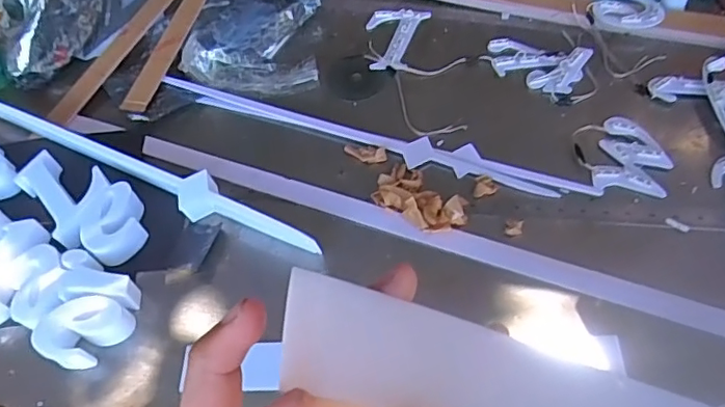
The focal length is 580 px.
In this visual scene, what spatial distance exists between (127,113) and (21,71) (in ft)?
0.599

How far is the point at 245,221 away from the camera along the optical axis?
2.381 ft

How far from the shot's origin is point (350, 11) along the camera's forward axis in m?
0.935

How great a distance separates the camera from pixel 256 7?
0.921 m

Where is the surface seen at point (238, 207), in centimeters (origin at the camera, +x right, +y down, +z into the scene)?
(-15.4, 0.5, 72.4)

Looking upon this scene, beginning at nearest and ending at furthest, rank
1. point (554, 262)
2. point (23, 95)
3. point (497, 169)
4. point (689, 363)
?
point (689, 363)
point (554, 262)
point (497, 169)
point (23, 95)

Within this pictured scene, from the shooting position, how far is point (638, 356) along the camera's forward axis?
0.604 meters

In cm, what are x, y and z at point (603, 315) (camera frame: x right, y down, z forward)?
(25.6, 11.8, 62.0)

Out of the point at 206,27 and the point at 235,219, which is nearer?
the point at 235,219

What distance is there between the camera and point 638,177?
71.0 cm

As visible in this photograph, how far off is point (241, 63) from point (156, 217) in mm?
277

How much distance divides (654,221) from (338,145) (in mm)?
401

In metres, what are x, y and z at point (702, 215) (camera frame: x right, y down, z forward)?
(0.397, 0.014, 0.682)

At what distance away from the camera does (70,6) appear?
2.948 feet

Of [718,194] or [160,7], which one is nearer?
[718,194]

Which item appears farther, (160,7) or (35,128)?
(160,7)

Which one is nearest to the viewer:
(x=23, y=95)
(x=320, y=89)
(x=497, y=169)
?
(x=497, y=169)

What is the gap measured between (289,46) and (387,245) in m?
0.369

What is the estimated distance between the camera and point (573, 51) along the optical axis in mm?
837

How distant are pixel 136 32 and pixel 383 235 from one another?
0.545 meters

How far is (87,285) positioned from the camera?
2.166 feet

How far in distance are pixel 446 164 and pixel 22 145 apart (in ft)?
2.032

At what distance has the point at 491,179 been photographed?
0.730 m
